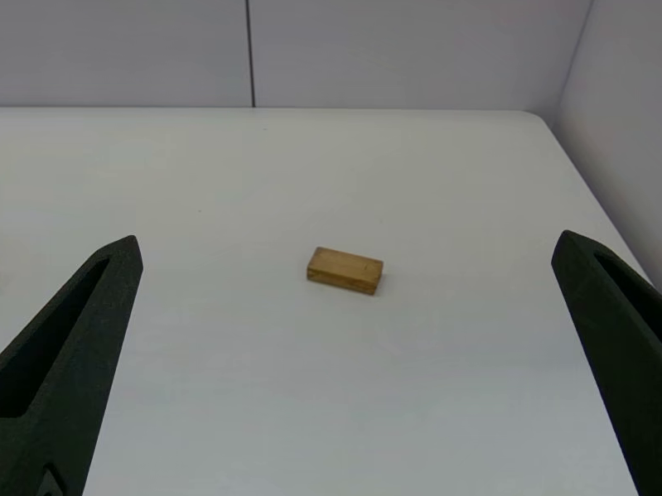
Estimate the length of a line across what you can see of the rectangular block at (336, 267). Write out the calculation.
True span ≈ 6.0 cm
Endpoints: (309, 261), (380, 279)
Span in pixels = √((380 - 309)² + (279 - 261)²) = 73 px
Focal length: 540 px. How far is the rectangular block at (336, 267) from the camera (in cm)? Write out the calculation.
Depth = focal length × true span / span in pixels = 540 × 6.0 / 73 = 44.4 cm
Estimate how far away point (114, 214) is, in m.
0.52
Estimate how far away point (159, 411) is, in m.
0.35
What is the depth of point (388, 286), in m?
0.43
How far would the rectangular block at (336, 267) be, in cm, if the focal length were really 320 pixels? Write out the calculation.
Depth = focal length × true span / span in pixels = 320 × 6.0 / 73 = 26.3 cm
